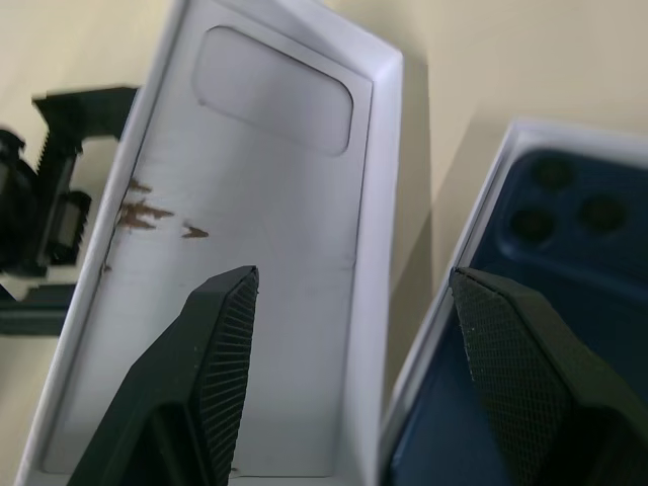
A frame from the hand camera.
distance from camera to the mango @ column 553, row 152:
not visible
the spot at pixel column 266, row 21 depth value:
16.8 cm
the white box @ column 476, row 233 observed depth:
15.1 cm
